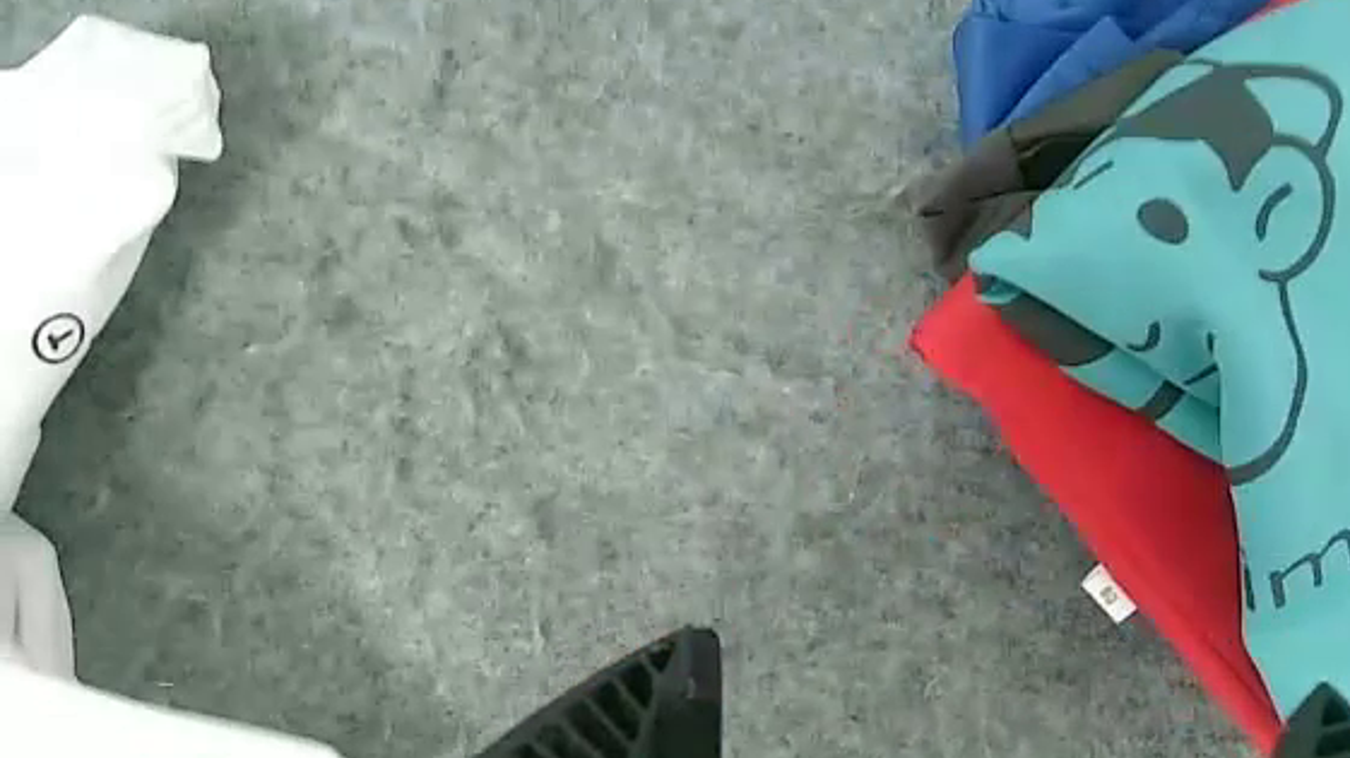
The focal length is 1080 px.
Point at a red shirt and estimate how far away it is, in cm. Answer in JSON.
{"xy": [1132, 511], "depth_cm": 23.4}
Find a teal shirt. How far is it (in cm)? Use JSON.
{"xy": [1300, 388], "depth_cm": 21.4}
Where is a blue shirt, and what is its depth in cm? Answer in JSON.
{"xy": [1132, 15], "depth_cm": 27.9}
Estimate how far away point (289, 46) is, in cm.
27.4
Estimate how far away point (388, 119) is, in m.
0.276
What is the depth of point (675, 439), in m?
0.285
